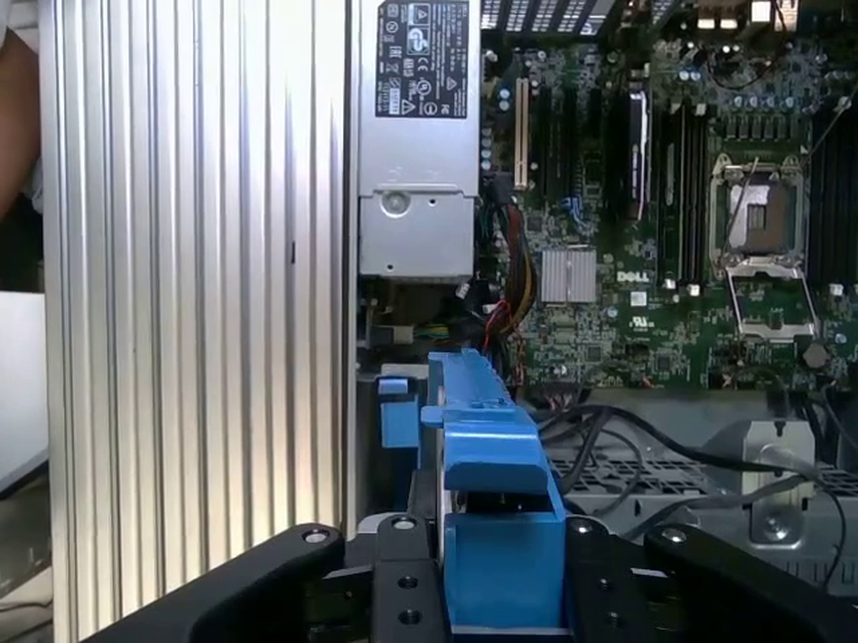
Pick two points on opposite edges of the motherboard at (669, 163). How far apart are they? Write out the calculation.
Physical size ≈ 28.5 cm
Edges: (669, 34), (669, 386)
Apparent size = 386 - 34 = 352 px
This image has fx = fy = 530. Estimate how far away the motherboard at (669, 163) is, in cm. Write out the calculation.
Depth = focal length · physical size / apparent size = 530 · 28.5 / 352 = 42.9 cm
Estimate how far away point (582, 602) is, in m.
0.084
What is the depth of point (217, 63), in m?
0.452
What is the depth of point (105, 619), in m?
0.463
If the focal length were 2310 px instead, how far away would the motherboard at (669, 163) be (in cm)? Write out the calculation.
Depth = focal length · physical size / apparent size = 2310 · 28.5 / 352 = 187.0 cm
